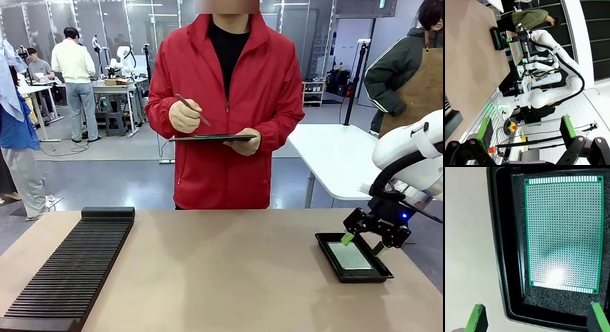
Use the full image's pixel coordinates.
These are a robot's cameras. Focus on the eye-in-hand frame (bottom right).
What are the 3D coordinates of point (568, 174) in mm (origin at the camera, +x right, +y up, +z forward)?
(39, 72, 161)

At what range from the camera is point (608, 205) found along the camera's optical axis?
0.503 feet

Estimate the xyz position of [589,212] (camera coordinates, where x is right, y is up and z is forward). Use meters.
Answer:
(0.059, 0.035, 0.162)

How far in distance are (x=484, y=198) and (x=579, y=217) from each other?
0.402 ft

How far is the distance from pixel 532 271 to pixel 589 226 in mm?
83

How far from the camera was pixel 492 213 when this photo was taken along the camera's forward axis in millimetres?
185

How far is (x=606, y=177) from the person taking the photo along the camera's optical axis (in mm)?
147

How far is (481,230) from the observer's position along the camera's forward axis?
0.772 ft

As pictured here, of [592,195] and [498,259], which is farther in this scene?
[498,259]

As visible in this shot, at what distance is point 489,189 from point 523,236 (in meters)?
0.06

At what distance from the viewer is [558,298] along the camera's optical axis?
0.20 metres

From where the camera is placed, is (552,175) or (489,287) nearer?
(552,175)

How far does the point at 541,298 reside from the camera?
8.30 inches

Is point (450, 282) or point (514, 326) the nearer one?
point (514, 326)

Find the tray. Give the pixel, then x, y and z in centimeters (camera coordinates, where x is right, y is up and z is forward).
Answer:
(502, 233), at (-2.7, 1.7, 19.2)

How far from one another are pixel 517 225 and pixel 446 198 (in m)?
0.13

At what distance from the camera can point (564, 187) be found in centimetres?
16.5

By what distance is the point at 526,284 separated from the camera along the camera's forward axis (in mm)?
216
